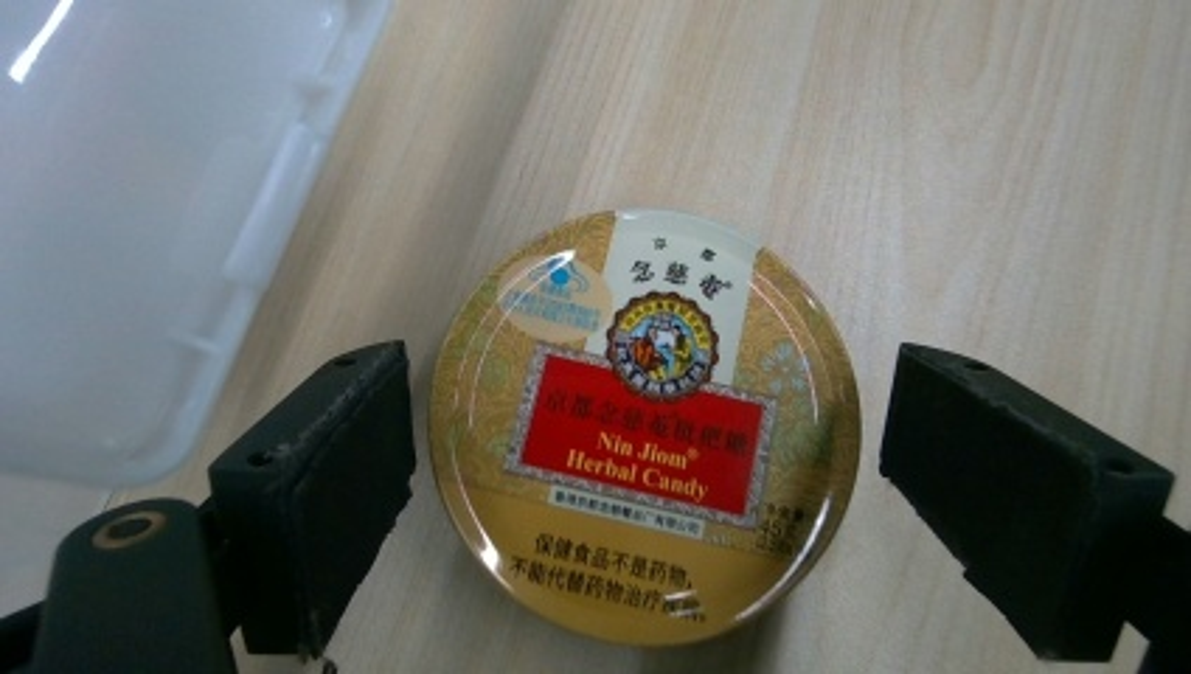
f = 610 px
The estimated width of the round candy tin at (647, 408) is 69 mm.
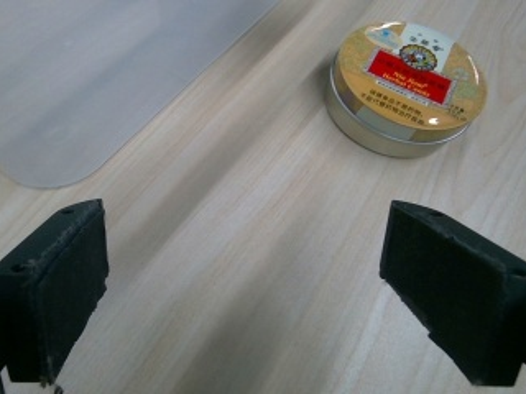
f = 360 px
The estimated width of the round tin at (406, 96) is 66 mm.
